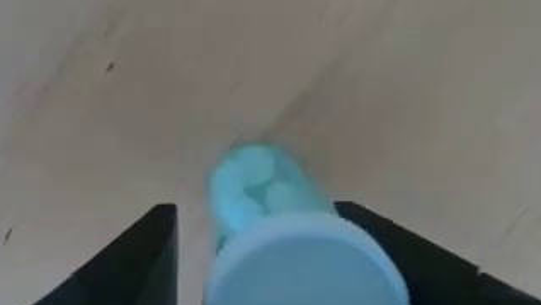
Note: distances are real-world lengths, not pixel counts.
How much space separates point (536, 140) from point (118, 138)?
9.7 centimetres

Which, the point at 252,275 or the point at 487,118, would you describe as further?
the point at 487,118

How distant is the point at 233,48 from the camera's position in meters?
0.12

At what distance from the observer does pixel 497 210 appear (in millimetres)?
138

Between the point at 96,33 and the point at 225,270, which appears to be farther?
the point at 96,33

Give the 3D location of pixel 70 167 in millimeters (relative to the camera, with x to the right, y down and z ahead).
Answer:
(-46, 3, 121)

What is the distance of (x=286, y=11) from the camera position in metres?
0.12

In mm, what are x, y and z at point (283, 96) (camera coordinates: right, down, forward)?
(2, -13, 125)

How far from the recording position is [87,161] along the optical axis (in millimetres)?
122

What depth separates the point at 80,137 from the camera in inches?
4.74

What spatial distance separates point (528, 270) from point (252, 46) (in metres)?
0.09

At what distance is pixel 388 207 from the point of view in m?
0.13

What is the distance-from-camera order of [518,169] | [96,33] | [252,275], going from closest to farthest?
[252,275], [96,33], [518,169]

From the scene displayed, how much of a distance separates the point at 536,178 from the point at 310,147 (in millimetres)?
54

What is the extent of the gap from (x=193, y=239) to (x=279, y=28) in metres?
0.05

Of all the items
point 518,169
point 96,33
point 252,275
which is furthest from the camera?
point 518,169

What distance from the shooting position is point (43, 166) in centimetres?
12.0

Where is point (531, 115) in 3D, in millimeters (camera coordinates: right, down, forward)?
(59, -9, 134)

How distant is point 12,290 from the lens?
126 millimetres

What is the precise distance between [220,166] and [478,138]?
0.197 ft

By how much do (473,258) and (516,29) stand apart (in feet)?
0.18

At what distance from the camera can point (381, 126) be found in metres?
0.13

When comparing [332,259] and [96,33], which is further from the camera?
[96,33]
